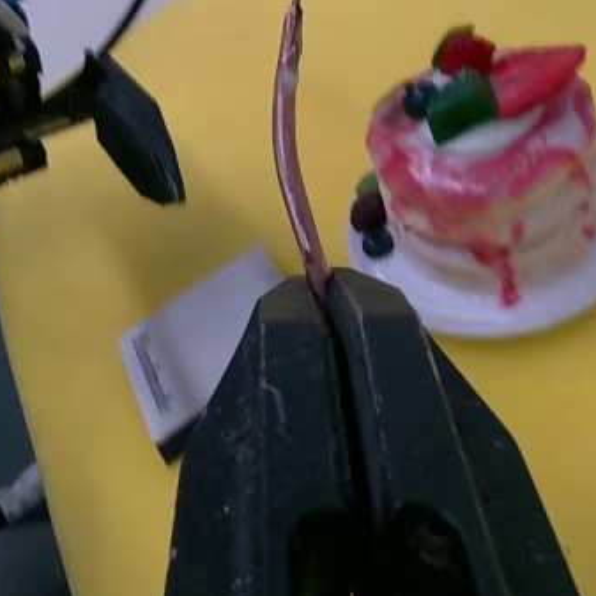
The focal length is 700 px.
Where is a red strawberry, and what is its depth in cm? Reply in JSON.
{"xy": [529, 75], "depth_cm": 22.6}
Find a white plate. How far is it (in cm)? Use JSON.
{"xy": [453, 312], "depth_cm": 26.2}
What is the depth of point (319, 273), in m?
0.092
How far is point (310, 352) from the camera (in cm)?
7.1
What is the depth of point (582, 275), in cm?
25.2
